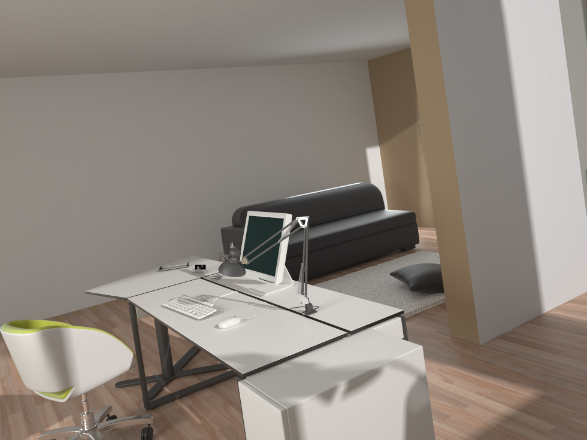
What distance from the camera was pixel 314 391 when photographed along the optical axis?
71.3 inches

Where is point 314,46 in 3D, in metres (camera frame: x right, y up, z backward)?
(0.26, 2.10, -6.22)

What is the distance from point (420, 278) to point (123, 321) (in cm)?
290

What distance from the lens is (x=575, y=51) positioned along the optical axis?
8.88 feet

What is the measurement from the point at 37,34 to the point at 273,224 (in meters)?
2.62

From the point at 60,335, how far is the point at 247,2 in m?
2.67

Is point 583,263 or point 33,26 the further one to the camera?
point 583,263

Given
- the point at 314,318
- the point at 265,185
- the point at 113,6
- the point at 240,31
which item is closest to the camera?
the point at 314,318

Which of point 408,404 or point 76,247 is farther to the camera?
point 76,247

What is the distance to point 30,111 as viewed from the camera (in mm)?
5656

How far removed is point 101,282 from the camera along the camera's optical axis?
243 inches

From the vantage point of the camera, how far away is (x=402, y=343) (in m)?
2.08

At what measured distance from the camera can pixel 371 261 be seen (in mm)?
6248

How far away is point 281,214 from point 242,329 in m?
0.70

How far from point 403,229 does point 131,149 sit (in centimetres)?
340

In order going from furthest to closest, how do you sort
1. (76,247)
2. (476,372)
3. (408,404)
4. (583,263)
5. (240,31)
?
(76,247) > (240,31) > (583,263) > (476,372) > (408,404)

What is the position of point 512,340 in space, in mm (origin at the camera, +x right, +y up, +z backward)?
(1444, -790, -3583)

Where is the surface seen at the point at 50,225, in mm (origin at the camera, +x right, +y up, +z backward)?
(-2667, -60, -5842)

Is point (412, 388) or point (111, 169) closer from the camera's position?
point (412, 388)

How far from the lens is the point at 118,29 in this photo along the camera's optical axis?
4.17 m

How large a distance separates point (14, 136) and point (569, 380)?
5.48 meters

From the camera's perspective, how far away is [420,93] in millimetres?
3541

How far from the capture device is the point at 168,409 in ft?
11.1
